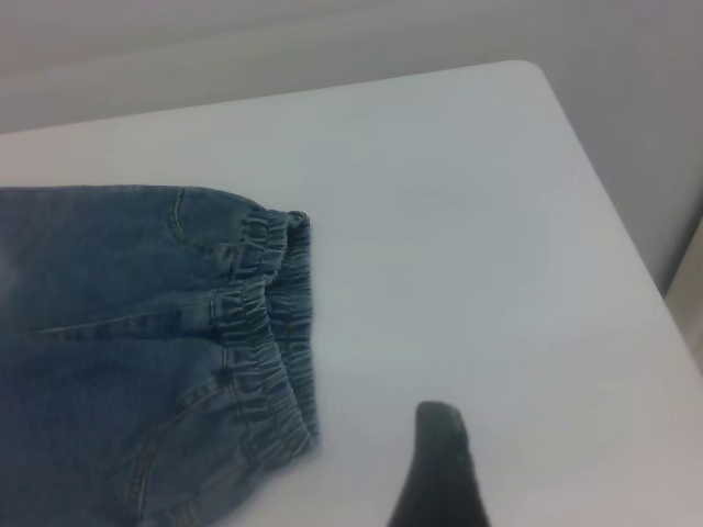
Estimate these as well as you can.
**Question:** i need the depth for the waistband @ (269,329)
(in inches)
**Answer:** 20.2 in

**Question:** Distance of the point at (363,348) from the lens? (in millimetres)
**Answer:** 507 mm

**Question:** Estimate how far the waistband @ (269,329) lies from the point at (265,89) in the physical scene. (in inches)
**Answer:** 14.6 in

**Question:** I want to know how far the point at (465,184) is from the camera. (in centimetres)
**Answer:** 61.3 cm

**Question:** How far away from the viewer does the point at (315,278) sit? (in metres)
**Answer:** 0.557 m

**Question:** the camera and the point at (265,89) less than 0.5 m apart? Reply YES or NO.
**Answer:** NO

